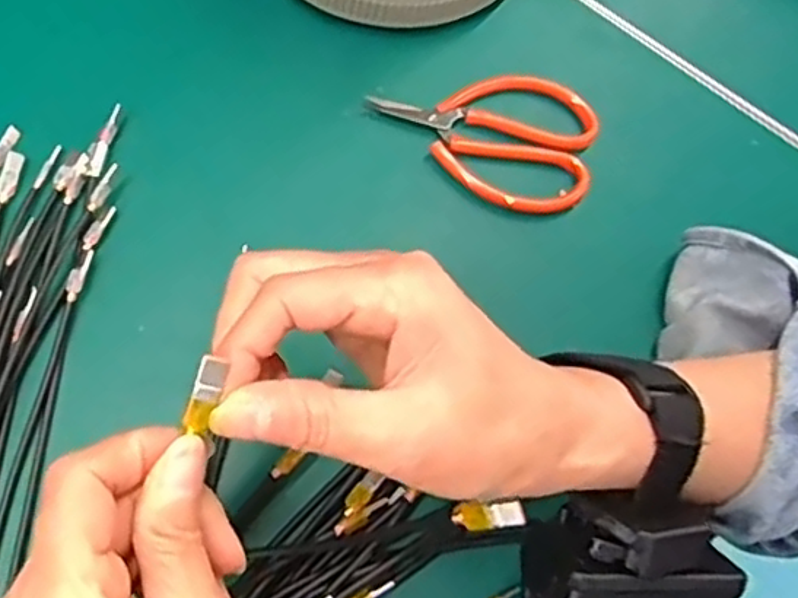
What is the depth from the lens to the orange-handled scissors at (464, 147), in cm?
41.7
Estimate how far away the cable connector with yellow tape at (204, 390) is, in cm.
22.9
